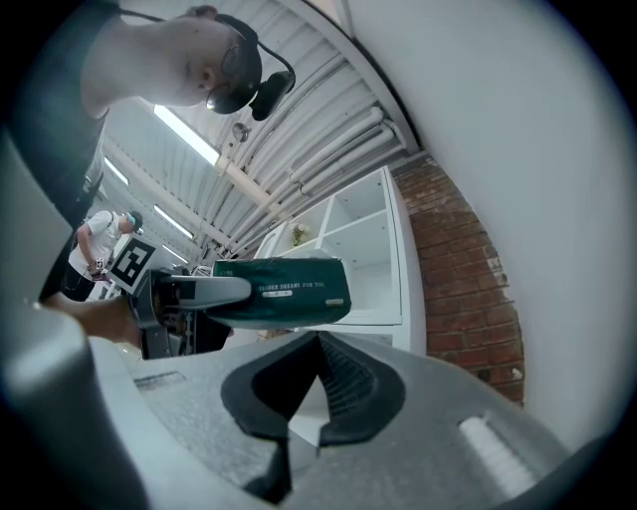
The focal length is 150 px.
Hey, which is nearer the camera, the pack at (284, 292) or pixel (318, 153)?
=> The pack at (284, 292) is closer.
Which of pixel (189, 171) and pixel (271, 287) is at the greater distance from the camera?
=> Pixel (189, 171) sits farther back.
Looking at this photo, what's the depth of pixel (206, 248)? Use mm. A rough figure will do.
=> Depth: 3668 mm.
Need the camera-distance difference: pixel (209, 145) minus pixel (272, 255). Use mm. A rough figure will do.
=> 359 mm farther.
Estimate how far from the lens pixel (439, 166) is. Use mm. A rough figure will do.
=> 811 mm or so.
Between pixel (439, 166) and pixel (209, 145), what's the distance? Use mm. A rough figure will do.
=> I'd say 2232 mm.
